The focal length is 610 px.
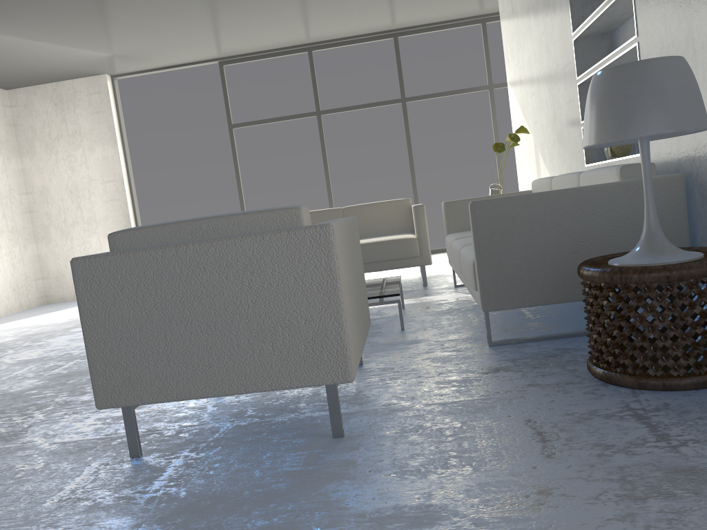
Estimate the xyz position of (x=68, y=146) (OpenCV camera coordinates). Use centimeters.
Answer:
(-326, -135, 700)

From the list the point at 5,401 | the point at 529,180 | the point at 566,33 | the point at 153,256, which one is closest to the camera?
the point at 153,256

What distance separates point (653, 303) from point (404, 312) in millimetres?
1870

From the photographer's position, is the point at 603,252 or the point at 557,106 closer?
the point at 603,252

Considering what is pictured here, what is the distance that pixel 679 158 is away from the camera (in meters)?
2.38

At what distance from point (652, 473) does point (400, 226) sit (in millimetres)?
3812

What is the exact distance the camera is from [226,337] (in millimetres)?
1683

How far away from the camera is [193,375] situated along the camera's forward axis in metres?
1.70

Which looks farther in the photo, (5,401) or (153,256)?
(5,401)

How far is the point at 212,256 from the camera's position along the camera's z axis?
1.66 metres

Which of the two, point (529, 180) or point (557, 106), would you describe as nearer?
point (557, 106)

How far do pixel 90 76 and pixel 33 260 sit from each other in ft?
7.25

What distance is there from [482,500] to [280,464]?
21.8 inches

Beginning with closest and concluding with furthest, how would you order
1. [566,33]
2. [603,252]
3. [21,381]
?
[603,252] → [21,381] → [566,33]

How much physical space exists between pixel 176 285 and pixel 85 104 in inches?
241

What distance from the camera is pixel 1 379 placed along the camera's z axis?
10.3 ft

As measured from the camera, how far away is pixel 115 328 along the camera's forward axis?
171 cm

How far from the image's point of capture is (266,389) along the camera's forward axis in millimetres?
1689

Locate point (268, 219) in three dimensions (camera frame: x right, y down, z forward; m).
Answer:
(-0.24, -0.13, 1.71)

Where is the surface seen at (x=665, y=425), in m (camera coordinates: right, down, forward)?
(0.76, 0.39, 1.49)

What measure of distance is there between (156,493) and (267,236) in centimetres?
70

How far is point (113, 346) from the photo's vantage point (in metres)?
1.71

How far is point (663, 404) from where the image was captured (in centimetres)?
162
